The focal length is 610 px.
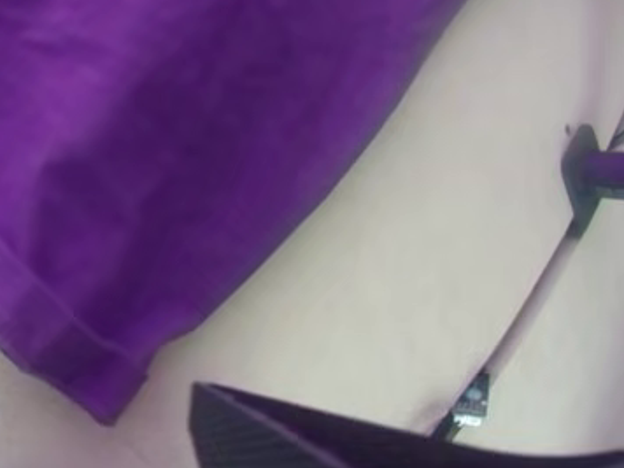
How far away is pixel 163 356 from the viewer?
203 mm

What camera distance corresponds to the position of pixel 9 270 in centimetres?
15.0

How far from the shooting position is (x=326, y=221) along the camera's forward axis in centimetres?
23.9

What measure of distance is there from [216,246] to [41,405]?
3.13 inches

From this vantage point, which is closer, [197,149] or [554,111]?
[197,149]

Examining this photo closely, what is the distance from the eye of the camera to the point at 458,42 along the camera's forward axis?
279 mm

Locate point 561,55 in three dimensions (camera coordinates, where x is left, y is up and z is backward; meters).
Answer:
(-0.162, 0.104, -0.340)

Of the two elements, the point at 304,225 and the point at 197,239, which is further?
the point at 304,225

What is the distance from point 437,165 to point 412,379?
9.7 cm

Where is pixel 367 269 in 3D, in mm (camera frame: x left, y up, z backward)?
(-24, -14, -254)

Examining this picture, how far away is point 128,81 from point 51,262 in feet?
0.189

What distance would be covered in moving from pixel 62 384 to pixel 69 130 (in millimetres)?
78

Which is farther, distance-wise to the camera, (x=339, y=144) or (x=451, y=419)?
(x=451, y=419)

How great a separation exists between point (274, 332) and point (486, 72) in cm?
17.0

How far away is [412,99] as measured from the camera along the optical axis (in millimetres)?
262

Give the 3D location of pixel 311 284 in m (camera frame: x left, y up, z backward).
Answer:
(0.000, -0.020, -0.237)

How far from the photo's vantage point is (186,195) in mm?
189

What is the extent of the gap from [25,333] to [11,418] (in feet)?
0.137

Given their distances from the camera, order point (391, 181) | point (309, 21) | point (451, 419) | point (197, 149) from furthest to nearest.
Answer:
point (451, 419)
point (391, 181)
point (309, 21)
point (197, 149)

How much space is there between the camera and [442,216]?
27.9 centimetres

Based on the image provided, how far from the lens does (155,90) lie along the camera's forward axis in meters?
0.173

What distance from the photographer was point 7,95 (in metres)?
0.155

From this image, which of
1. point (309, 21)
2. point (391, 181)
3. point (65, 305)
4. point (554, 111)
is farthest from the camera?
point (554, 111)
